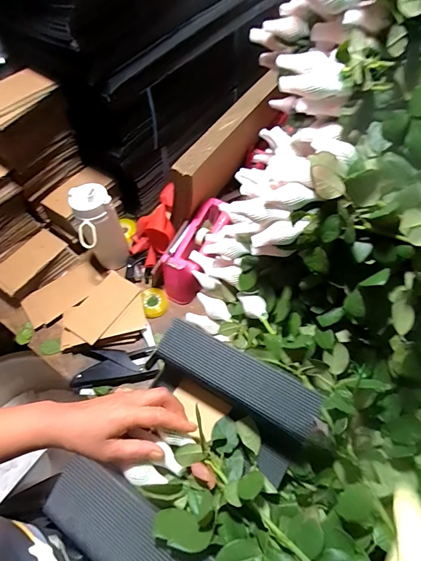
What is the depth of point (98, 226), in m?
0.644
